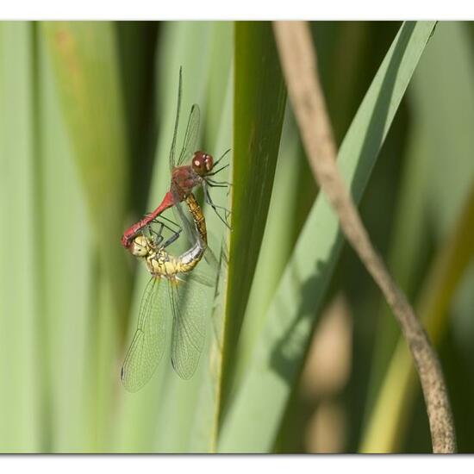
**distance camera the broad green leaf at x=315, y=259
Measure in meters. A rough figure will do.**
0.25 m

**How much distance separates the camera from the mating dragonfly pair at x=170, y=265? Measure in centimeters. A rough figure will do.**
30 cm

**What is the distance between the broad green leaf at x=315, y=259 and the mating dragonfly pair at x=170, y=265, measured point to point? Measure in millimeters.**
58 mm

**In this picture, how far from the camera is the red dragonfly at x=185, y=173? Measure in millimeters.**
283 mm

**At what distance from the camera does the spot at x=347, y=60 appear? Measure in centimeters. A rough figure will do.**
31 cm

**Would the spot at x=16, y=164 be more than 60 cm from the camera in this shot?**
No

